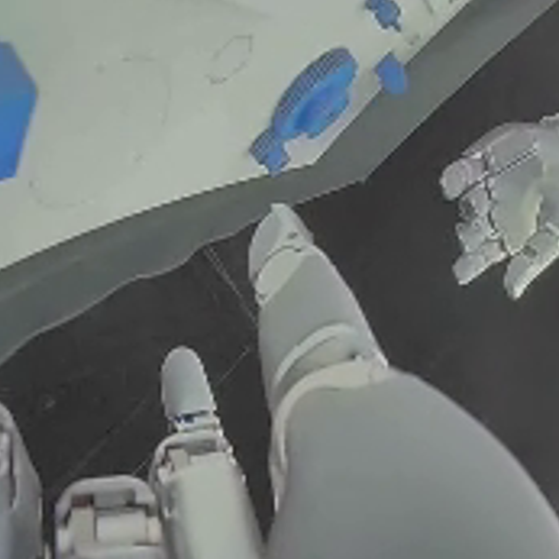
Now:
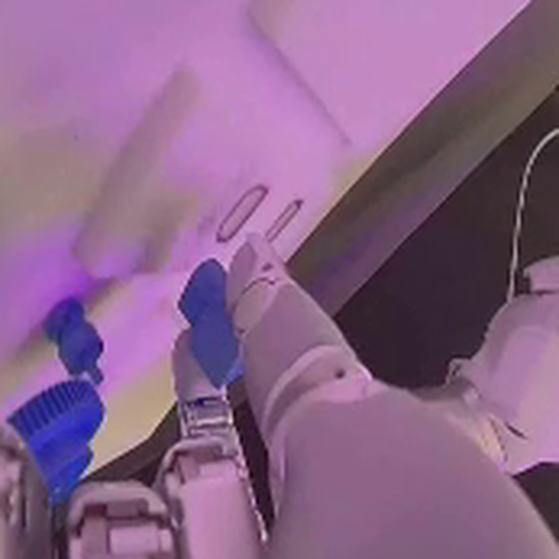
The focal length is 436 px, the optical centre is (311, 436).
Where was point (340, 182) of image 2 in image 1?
out of view
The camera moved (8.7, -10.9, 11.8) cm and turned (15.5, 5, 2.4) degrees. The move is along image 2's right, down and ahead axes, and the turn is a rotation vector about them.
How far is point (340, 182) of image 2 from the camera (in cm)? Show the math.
Same point in image 1: out of view, so can't triangulate
Depth ≈ 21.3 cm
